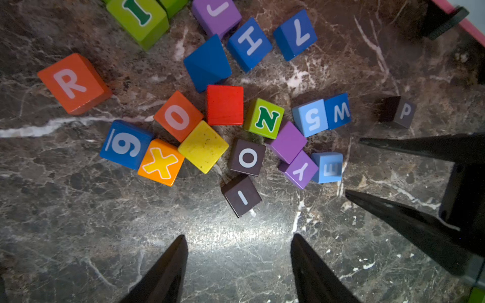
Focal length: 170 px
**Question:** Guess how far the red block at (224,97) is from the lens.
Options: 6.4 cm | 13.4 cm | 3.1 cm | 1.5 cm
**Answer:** 13.4 cm

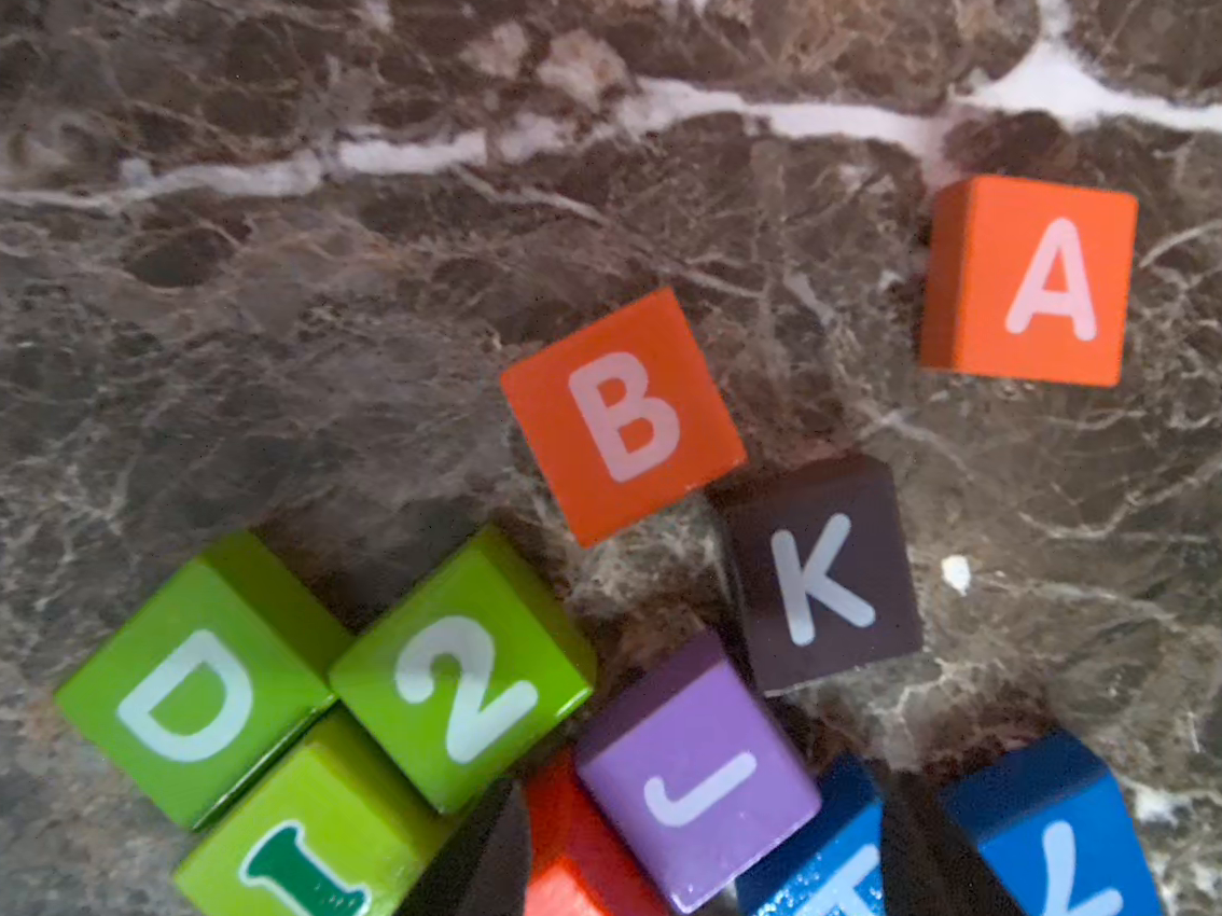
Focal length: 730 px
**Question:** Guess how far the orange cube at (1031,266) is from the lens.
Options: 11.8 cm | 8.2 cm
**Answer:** 11.8 cm

